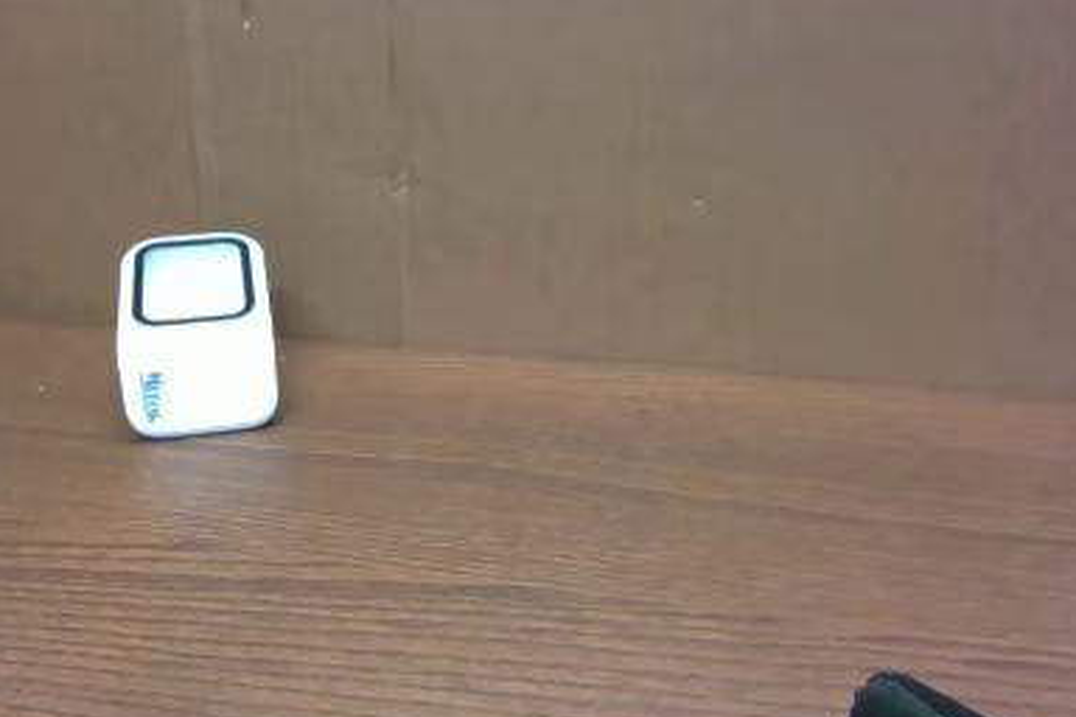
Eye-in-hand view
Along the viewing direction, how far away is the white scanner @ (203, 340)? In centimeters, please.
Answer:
52.2
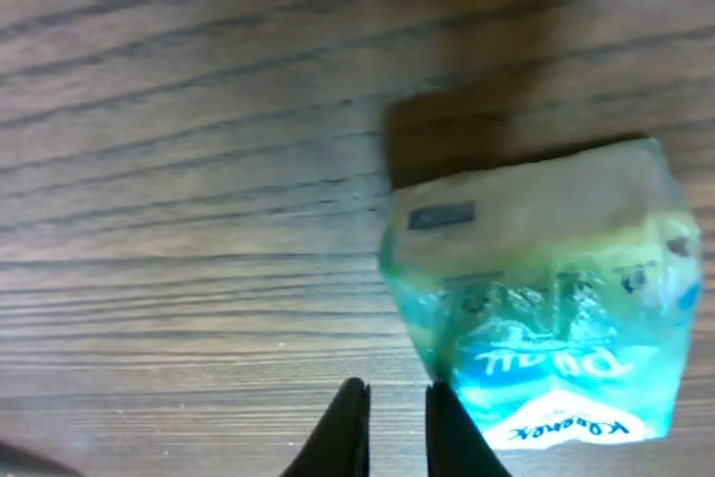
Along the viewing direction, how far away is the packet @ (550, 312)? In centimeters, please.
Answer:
7.3
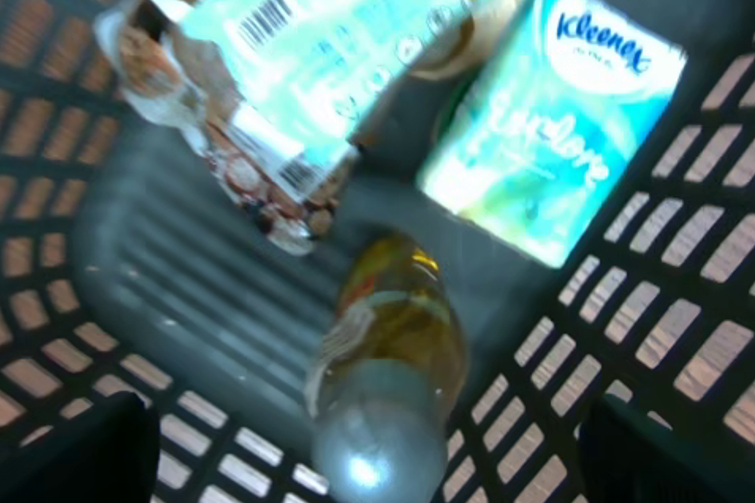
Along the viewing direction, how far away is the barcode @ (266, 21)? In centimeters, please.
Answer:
20.6
